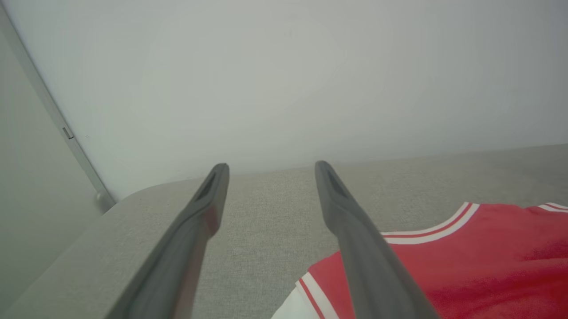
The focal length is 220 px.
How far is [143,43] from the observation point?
498 millimetres

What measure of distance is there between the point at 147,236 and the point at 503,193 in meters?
0.514

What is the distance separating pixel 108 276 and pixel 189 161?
0.402 meters

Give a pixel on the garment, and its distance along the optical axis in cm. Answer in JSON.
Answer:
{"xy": [465, 256], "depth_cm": 21.1}

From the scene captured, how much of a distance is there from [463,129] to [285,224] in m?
0.570

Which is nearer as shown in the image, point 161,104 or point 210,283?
point 210,283

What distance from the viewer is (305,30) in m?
0.478

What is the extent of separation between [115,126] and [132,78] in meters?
0.159

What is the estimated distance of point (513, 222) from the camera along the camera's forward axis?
23.0 centimetres

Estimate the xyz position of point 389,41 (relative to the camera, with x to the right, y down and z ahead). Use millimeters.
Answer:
(236, -251, 481)

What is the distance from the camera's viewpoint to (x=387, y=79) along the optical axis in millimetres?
515

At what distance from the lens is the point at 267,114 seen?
22.21 inches

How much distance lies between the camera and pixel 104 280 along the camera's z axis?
25.6cm

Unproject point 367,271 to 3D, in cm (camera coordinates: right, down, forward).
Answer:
(2.3, 3.3, 5.9)

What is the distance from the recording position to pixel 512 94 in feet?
1.705

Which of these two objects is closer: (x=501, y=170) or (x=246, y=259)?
(x=246, y=259)

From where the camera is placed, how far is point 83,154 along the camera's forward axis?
633 mm

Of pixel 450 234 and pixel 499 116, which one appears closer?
pixel 450 234
